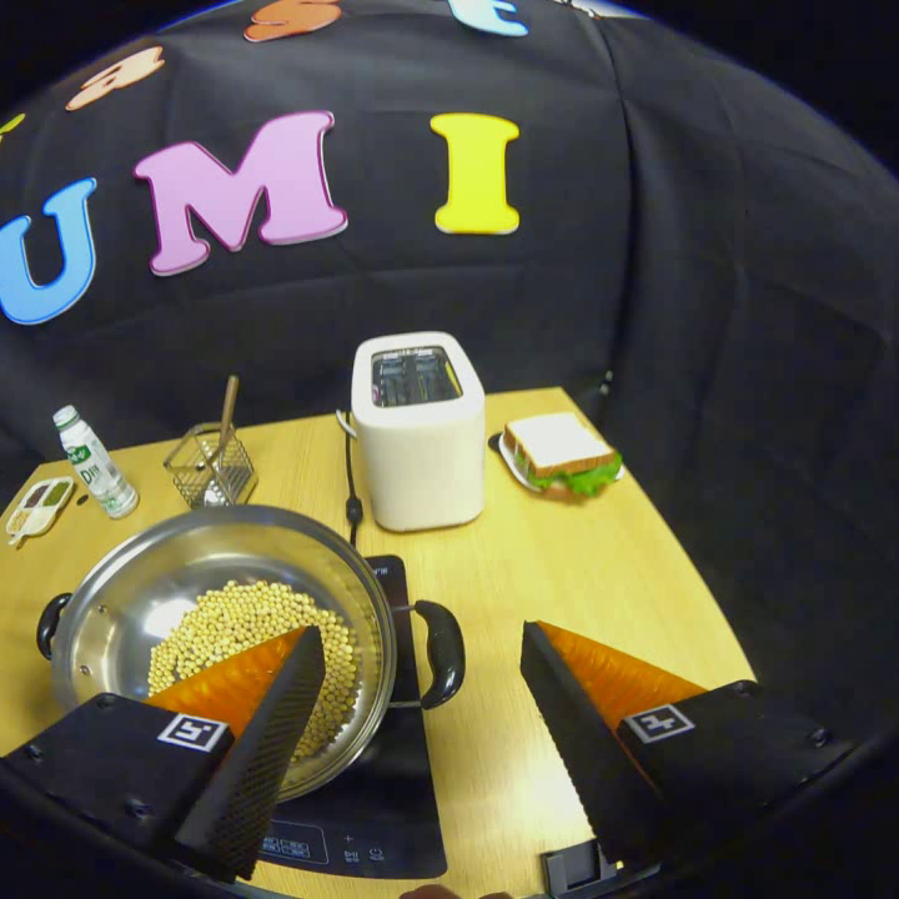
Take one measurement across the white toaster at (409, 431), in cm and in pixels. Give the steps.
Real size ~ 10.8 cm
Edge pixels: (358, 437), (483, 423)
Size in the image = sqrt((483 - 358)**2 + (437 - 423)**2) = 126 px
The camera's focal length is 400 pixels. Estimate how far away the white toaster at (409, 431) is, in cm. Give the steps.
Depth = focal length * real size / size in the image = 400 * 10.8 / 126 = 34.3 cm
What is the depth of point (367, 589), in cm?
23.0
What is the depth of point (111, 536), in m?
0.459
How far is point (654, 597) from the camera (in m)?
0.309
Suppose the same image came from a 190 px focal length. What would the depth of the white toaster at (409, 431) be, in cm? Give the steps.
Depth = focal length * real size / size in the image = 190 * 10.8 / 126 = 16.3 cm
